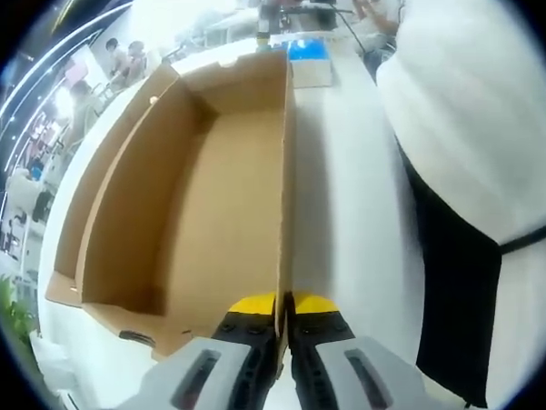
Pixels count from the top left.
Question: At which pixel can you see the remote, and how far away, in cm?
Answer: I can't tell, because I don't see any remote.

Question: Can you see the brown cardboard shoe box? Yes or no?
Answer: Yes.

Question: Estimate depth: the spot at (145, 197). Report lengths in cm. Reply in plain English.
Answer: It's about 16.7 cm away.

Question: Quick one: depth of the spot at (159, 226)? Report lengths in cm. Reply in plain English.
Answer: Somewhere near 18.7 cm.

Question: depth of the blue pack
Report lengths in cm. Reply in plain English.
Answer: 22.0 cm.

